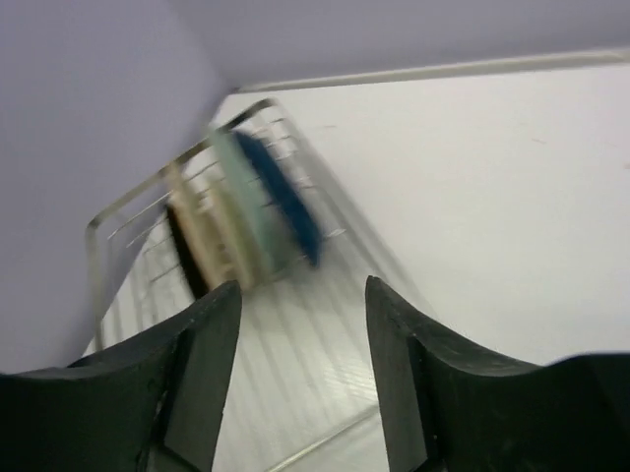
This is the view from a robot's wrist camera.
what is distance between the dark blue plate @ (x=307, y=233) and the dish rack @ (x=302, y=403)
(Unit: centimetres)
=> 17.2 centimeters
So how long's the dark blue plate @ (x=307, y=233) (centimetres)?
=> 14.9 centimeters
